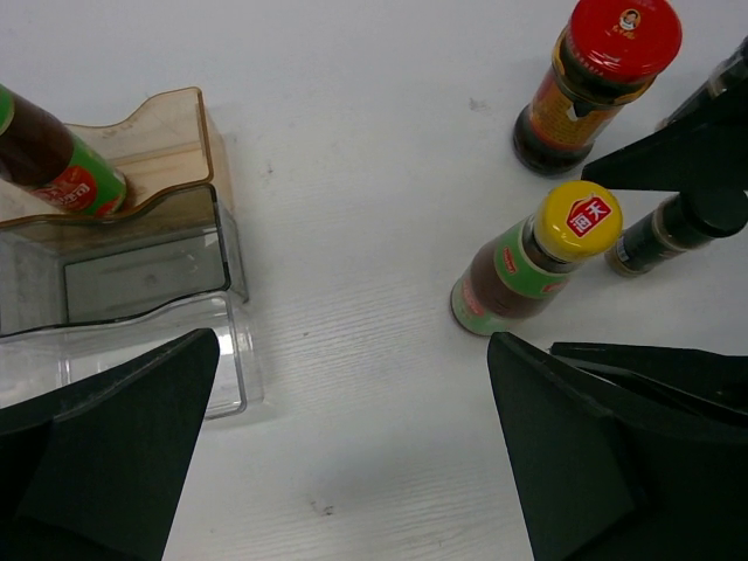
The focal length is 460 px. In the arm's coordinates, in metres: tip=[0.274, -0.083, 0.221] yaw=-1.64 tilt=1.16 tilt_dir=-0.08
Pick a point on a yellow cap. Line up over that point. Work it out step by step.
Yellow cap: pixel (580, 216)
Where the gripper would land: (359, 383)
Offset right in the picture ≈ 0.090 m
Offset up in the picture ≈ 0.052 m
Picture right, in the arm's axes = (cos(yaw), sin(yaw)) = (cos(-1.64), sin(-1.64)) = (-0.069, -0.998)
Picture up, in the arm's axes = (-sin(yaw), cos(yaw)) = (0.998, -0.069)
Move = offset right · picture right + offset up · picture up = 0.090 · (-0.069, -0.998) + 0.052 · (0.998, -0.069) = (0.046, -0.093) m
New position = tip + move = (0.274, -0.083) + (0.046, -0.093) = (0.320, -0.176) m
Distance to move = √(0.046² + (-0.093)²) = 0.104 m
Lined up to begin with (within 0.02 m)? 0.104 ≥ 0.02, so no
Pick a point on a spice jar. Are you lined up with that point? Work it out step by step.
Spice jar: pixel (520, 269)
Where the gripper would land: (359, 383)
Offset right in the picture ≈ 0.079 m
Offset up in the picture ≈ 0.044 m
Picture right, in the arm's axes = (cos(yaw), sin(yaw)) = (cos(-1.64), sin(-1.64)) = (-0.069, -0.998)
Picture up, in the arm's axes = (-sin(yaw), cos(yaw)) = (0.998, -0.069)
Move = offset right · picture right + offset up · picture up = 0.079 · (-0.069, -0.998) + 0.044 · (0.998, -0.069) = (0.038, -0.082) m
New position = tip + move = (0.274, -0.083) + (0.038, -0.082) = (0.312, -0.165) m
Distance to move = √(0.038² + (-0.082)²) = 0.090 m
Lined up (within 0.02 m)? 0.090 ≥ 0.02, so no
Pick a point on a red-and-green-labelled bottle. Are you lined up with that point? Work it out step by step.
Red-and-green-labelled bottle: pixel (44, 160)
Where the gripper would land: (359, 383)
Offset right in the picture ≈ -0.199 m
Offset up in the picture ≈ 0.131 m
Picture right, in the arm's axes = (cos(yaw), sin(yaw)) = (cos(-1.64), sin(-1.64)) = (-0.069, -0.998)
Picture up, in the arm's axes = (-sin(yaw), cos(yaw)) = (0.998, -0.069)
Move = offset right · picture right + offset up · picture up = -0.199 · (-0.069, -0.998) + 0.131 · (0.998, -0.069) = (0.144, 0.190) m
New position = tip + move = (0.274, -0.083) + (0.144, 0.190) = (0.418, 0.107) m
Distance to move = √(0.144² + 0.190²) = 0.238 m
Lined up (within 0.02 m)? 0.238 ≥ 0.02, so no
